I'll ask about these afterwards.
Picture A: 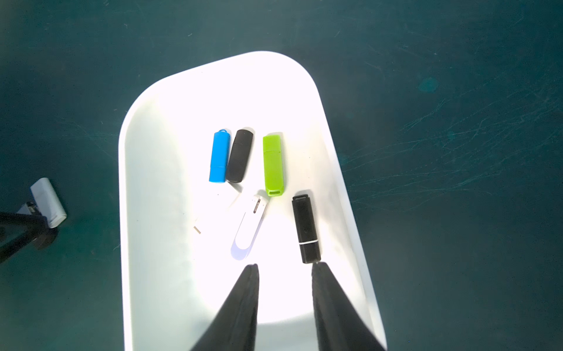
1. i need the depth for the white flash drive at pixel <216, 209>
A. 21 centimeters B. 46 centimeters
A
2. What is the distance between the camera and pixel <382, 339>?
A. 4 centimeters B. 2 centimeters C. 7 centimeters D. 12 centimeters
D
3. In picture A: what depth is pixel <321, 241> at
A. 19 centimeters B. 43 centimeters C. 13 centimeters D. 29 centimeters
A
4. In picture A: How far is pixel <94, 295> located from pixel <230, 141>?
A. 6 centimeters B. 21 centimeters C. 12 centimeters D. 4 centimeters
B
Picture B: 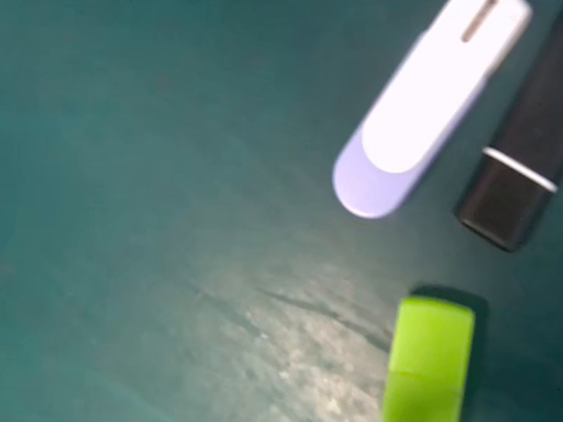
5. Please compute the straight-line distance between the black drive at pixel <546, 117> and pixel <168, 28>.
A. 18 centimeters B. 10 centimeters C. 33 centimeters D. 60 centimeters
B
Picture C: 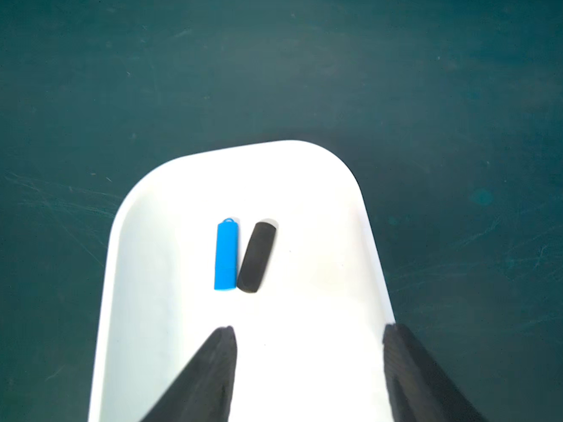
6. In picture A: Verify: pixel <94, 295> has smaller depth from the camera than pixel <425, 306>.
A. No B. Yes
A
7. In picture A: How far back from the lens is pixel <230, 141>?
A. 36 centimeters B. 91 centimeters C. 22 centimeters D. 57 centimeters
C
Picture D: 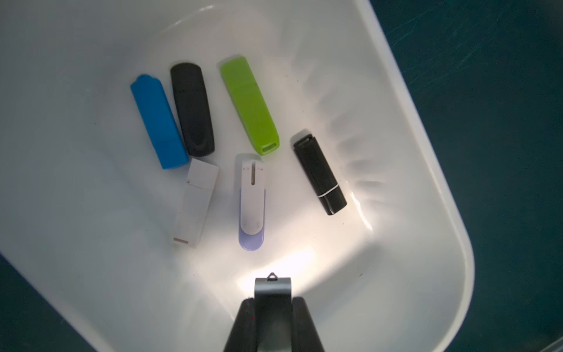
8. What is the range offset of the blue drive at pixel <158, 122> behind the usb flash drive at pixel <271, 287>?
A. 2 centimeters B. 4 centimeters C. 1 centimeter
B
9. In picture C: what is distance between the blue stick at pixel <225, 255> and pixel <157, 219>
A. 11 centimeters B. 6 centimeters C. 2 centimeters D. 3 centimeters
B
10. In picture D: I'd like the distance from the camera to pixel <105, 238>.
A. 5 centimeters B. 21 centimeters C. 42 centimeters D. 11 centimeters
D
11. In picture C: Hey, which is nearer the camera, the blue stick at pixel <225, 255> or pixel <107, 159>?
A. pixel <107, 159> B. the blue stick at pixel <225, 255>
B
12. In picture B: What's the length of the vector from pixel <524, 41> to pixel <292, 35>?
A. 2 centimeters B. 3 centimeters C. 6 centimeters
C
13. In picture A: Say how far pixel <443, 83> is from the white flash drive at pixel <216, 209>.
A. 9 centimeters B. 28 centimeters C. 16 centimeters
B
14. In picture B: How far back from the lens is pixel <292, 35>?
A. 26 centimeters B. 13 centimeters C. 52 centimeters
B
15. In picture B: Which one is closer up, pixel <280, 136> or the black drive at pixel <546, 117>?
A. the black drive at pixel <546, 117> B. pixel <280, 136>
A
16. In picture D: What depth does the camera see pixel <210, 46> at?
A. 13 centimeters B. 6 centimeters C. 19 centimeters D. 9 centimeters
A
